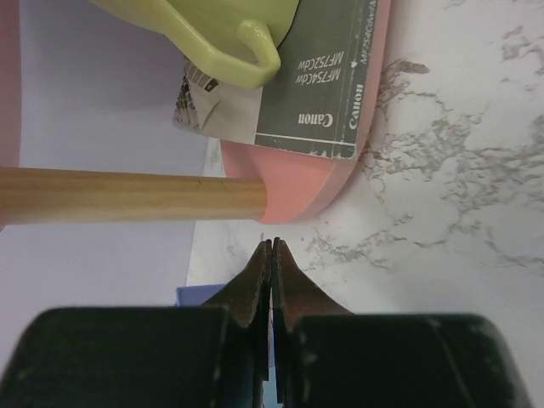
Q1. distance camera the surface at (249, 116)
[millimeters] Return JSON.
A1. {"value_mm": 231}

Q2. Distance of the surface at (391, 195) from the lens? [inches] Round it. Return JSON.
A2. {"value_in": 7}

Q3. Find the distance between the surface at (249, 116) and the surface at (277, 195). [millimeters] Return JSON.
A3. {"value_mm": 58}

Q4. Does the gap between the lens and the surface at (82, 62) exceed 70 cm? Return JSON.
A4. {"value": false}

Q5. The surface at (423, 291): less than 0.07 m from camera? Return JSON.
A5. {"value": false}

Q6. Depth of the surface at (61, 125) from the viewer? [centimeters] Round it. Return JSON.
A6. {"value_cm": 34}

